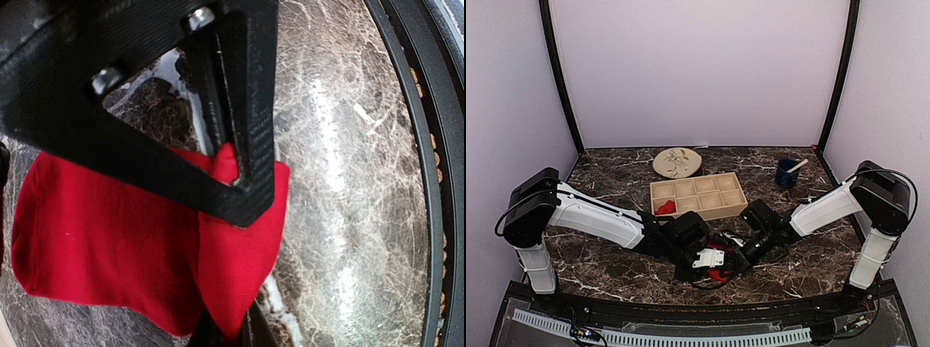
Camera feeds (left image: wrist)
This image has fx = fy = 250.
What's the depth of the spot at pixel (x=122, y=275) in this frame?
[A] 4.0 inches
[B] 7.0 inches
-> A
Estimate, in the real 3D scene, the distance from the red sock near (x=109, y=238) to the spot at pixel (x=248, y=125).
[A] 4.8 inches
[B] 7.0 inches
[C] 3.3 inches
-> C
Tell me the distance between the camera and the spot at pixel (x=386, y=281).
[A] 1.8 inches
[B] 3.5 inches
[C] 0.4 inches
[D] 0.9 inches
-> B
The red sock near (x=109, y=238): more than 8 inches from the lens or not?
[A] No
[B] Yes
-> A
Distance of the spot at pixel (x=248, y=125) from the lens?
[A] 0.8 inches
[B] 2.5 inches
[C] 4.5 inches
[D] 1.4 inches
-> B
